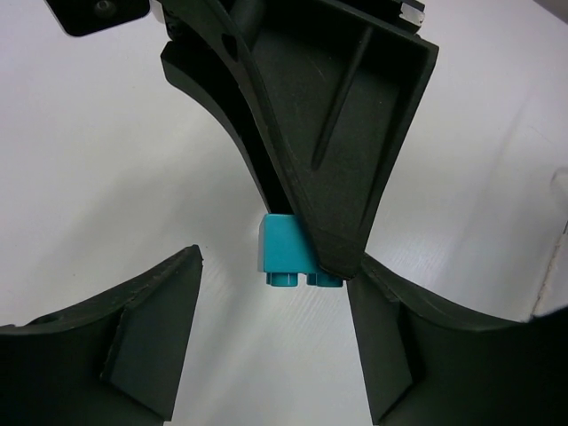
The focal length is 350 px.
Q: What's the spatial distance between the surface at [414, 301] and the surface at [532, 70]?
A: Looks like 560mm.
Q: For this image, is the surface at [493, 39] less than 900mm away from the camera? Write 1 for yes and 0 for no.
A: 1
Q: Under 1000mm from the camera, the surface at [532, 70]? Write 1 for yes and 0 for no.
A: 1
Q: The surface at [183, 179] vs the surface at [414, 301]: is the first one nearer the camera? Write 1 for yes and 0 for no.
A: 0
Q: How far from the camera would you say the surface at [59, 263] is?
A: About 309mm.
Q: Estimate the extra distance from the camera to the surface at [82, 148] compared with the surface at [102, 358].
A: Estimated 269mm.
